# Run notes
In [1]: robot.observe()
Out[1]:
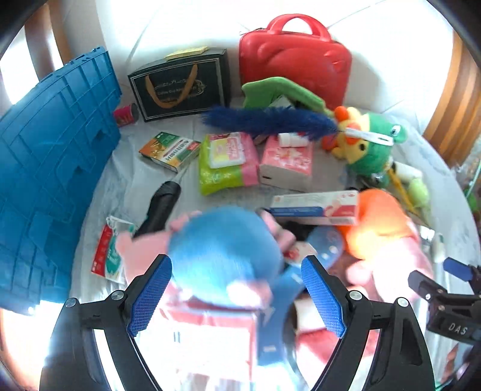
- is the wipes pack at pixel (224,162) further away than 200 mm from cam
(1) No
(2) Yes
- 2
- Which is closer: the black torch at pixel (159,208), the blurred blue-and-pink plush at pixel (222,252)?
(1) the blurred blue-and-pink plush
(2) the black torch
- 1
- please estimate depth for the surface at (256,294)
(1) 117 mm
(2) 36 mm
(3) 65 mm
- 1
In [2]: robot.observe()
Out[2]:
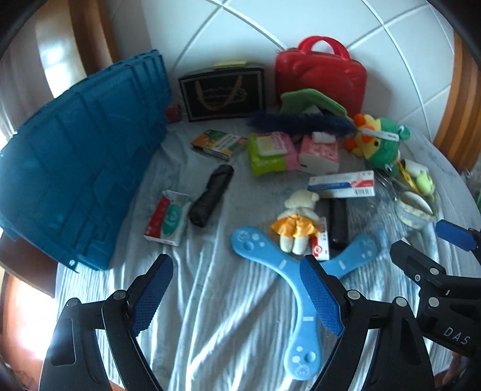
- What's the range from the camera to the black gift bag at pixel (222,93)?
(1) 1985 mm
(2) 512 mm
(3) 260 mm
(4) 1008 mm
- 2
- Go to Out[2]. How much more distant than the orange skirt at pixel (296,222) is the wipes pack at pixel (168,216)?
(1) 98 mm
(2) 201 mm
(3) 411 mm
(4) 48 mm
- 4
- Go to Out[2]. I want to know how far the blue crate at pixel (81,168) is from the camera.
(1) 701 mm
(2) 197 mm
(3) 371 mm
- 2
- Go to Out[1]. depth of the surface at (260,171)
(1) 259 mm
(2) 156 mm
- 1
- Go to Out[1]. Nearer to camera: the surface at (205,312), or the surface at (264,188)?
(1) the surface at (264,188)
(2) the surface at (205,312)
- 2
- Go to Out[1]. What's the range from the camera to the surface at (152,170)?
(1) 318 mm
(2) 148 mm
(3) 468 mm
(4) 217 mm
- 1
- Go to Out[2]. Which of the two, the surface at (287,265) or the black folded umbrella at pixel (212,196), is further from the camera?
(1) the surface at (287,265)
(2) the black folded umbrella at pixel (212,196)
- 2
